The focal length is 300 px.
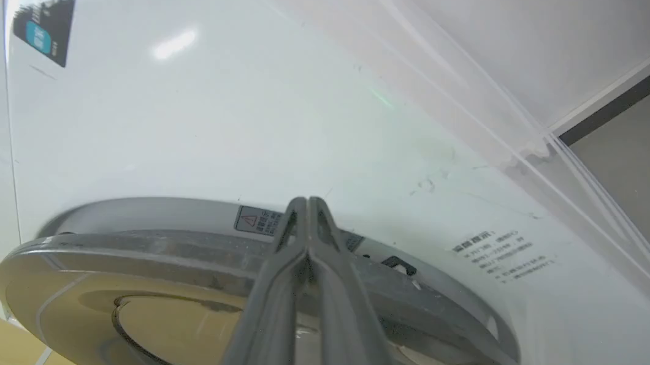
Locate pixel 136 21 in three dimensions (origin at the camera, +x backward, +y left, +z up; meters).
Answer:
(-0.104, 0.068, 0.058)

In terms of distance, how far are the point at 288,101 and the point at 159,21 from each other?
0.05 meters

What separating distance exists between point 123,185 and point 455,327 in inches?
7.40

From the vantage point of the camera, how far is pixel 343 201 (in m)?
0.15

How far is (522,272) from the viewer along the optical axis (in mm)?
168

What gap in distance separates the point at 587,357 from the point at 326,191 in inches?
10.01

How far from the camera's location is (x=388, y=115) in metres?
0.12

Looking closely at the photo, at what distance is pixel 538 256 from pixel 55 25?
0.24 m

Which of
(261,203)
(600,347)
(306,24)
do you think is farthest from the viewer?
(600,347)

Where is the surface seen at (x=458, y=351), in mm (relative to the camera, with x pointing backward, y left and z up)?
(-142, -62, -79)

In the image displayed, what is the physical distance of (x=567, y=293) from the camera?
17.7cm

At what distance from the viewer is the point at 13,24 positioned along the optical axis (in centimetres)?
11.0

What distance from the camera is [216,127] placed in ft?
0.42

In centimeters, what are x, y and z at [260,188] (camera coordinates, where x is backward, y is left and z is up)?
(-14.8, 3.2, -0.3)

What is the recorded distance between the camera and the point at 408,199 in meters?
0.14

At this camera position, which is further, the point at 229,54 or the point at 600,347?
the point at 600,347

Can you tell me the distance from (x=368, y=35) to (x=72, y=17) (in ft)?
0.37

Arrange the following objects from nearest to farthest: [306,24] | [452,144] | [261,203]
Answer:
[306,24] < [452,144] < [261,203]

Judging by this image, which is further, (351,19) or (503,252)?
(503,252)

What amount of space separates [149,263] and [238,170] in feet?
0.19

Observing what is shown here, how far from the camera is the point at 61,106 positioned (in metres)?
0.13

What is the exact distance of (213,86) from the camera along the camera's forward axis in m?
0.12

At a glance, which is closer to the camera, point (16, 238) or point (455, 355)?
point (455, 355)
